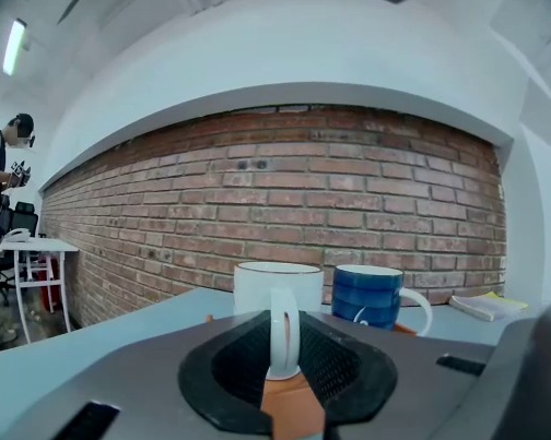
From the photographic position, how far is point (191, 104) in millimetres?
518

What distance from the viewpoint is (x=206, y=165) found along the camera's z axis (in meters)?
0.594

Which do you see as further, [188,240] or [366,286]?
[188,240]

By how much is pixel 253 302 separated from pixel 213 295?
0.426m

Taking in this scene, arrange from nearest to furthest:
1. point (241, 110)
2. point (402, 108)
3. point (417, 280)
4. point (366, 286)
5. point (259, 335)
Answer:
point (259, 335), point (366, 286), point (417, 280), point (402, 108), point (241, 110)

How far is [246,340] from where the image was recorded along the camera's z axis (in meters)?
0.069

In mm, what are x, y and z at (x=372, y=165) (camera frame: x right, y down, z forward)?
(310, -181, 479)

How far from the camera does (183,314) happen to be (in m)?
0.306

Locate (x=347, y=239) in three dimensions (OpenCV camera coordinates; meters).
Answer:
(0.211, 0.056, 0.459)

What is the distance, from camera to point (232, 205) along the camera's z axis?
21.55 inches

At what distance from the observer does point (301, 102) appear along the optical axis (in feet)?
1.662

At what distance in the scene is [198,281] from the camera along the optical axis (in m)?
0.527

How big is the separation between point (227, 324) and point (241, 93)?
637 millimetres

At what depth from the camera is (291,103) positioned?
51.6 centimetres

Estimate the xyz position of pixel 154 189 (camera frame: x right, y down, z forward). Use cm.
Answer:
(-52.9, -14.3, 63.4)

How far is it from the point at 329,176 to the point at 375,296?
1.432 feet

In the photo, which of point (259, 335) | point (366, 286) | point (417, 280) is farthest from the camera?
point (417, 280)

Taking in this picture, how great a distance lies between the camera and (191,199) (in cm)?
58.2

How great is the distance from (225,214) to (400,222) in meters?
0.563

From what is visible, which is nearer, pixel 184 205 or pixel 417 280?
pixel 417 280

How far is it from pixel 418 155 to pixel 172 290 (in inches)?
40.52

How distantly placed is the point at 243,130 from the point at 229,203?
28.9 cm

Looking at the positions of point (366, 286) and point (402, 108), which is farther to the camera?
point (402, 108)
